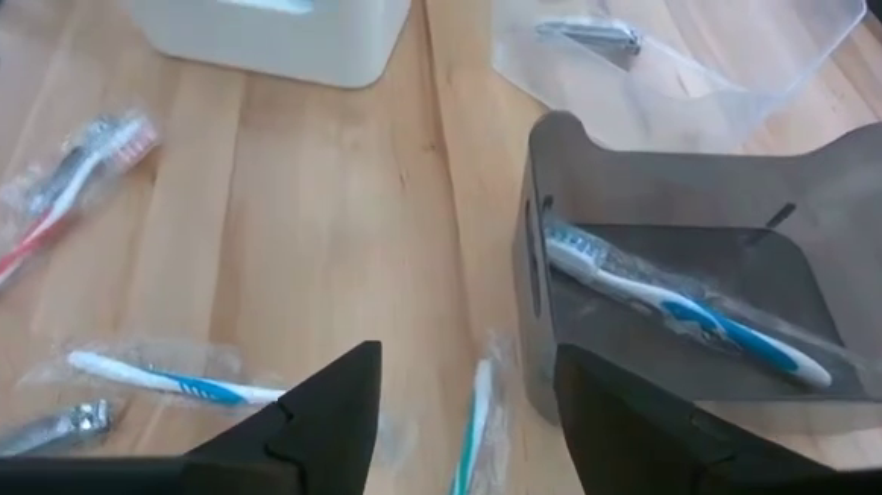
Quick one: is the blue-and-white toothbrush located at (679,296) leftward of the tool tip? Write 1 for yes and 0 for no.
0
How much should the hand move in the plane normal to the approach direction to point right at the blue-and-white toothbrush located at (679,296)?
right 120mm, down 45mm
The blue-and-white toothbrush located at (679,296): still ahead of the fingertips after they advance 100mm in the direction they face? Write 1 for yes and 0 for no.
1
